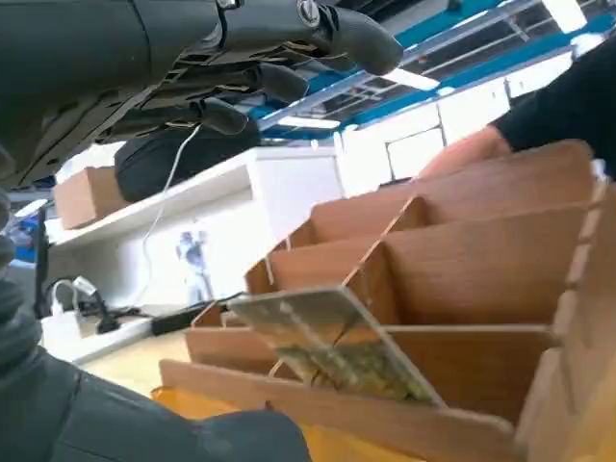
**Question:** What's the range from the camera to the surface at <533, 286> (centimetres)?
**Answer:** 20 cm

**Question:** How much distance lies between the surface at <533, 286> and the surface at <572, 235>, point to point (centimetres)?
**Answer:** 3 cm

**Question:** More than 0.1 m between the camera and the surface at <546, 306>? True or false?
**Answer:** true

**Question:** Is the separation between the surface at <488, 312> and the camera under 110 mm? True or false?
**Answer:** false

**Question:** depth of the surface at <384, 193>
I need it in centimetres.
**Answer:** 30 cm

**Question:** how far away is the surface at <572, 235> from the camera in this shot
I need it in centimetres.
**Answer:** 19 cm

